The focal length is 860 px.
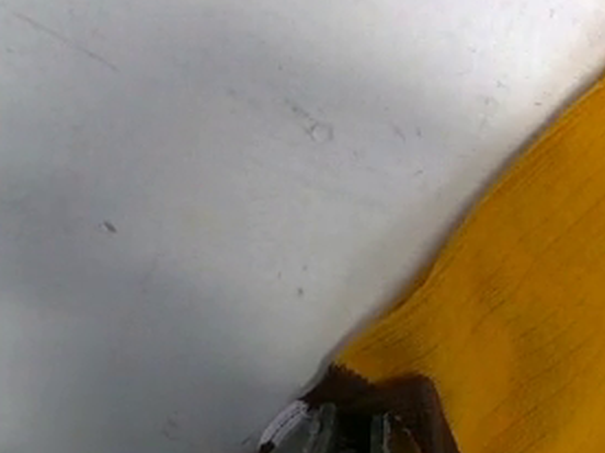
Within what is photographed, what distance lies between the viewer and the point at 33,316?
12.7 centimetres

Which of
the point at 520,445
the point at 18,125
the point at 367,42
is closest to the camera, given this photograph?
the point at 18,125

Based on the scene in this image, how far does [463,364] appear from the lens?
0.16m

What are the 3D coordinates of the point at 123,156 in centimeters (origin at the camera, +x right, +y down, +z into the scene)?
(-2.5, -1.0, 12.7)

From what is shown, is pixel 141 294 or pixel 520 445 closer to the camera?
pixel 141 294

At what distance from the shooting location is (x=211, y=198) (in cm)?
13.5

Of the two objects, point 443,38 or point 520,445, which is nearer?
point 443,38

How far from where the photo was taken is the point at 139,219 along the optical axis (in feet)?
0.43

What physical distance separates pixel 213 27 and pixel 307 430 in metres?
0.06

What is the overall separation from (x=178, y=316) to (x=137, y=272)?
0.01 meters

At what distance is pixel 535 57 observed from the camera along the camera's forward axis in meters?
0.16

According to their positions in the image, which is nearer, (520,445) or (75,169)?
(75,169)

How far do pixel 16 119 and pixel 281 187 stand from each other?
4.1 cm

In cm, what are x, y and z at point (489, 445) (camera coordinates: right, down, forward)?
(3.8, 4.4, 16.7)

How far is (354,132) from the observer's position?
14.3 cm

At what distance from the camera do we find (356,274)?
150 mm

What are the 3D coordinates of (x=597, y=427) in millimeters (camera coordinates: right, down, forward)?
(64, 44, 178)

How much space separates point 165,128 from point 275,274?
1.19 inches

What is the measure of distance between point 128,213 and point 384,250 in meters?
0.05

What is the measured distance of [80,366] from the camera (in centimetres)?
13.1

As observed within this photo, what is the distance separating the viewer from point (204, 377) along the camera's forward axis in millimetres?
142

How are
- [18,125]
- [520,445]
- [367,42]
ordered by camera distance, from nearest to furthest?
[18,125] < [367,42] < [520,445]
